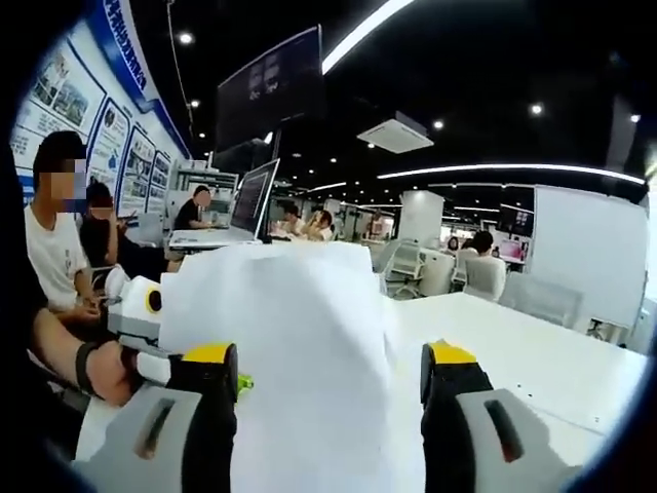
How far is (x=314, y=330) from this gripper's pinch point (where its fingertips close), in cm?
2.8

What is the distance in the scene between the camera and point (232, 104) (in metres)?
0.677

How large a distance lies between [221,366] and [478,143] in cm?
420.5

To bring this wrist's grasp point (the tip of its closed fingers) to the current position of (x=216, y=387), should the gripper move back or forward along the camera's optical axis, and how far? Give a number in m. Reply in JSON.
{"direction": "back", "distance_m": 0.063}

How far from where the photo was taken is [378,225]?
4973mm

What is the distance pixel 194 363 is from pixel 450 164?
4.804 m

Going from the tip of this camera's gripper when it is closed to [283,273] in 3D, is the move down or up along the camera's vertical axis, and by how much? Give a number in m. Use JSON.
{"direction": "up", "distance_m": 0.038}

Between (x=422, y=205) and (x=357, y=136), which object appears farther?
(x=422, y=205)

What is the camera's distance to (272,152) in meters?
0.708

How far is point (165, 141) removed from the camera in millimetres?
2504

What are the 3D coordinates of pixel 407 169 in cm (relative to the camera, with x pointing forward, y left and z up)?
(437.5, -173.7, 177.7)

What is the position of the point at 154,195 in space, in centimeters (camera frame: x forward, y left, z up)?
(256.7, 281.9, 87.2)

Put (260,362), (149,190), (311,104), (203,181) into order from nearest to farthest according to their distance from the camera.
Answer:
(260,362)
(311,104)
(149,190)
(203,181)

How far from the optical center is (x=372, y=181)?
15.711 feet

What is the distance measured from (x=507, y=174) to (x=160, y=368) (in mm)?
5507

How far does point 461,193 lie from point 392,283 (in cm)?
348.2

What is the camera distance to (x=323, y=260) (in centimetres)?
16.0

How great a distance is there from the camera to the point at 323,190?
4.983 meters

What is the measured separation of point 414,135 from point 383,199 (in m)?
2.312

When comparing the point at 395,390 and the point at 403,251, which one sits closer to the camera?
the point at 395,390

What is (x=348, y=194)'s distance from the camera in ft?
16.224

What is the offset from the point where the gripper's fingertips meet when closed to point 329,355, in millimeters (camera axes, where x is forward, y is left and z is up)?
(13, 11, -20)

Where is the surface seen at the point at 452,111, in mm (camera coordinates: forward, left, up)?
(2238, -1750, 1967)

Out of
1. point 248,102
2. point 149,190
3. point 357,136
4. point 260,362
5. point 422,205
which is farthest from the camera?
point 422,205

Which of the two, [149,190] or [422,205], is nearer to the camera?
[149,190]

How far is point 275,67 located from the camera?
1.678ft

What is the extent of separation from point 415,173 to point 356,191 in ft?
4.698
